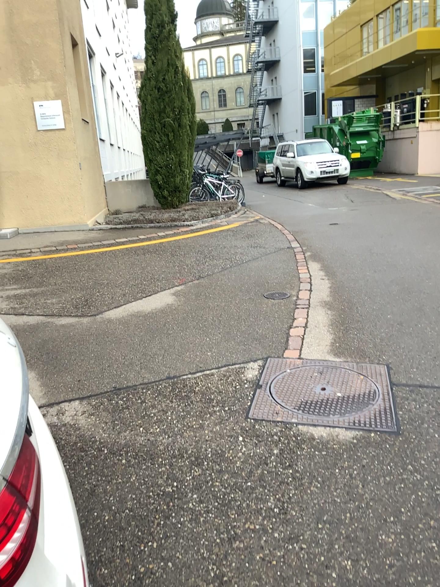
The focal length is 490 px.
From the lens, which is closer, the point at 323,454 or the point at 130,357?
the point at 323,454

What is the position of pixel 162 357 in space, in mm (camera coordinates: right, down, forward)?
(-409, 514, 3543)

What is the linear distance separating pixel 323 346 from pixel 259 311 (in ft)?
2.74

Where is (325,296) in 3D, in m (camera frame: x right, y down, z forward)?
(1.02, 0.08, 4.66)

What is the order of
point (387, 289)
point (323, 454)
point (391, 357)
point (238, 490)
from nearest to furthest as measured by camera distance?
point (238, 490) → point (323, 454) → point (391, 357) → point (387, 289)

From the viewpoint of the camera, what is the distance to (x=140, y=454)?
2.48m

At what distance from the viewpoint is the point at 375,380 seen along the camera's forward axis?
308 centimetres

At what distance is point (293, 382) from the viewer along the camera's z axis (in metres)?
3.12

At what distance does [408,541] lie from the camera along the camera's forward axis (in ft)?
6.18

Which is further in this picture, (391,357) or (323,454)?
(391,357)

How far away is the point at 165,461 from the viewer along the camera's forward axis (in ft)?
7.93

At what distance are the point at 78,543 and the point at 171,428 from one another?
1402 mm

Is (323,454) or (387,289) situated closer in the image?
(323,454)

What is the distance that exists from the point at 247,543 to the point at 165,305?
3.00 m

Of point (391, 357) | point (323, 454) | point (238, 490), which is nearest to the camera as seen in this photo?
point (238, 490)

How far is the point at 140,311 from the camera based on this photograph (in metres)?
4.52

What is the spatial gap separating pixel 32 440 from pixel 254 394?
1906mm

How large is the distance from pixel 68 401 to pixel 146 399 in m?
0.49

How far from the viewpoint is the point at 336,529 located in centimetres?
196

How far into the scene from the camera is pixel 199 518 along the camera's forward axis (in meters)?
2.05

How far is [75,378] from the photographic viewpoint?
10.8 ft

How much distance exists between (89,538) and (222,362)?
5.40ft

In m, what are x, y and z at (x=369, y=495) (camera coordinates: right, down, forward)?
(0.66, 0.91, 2.13)
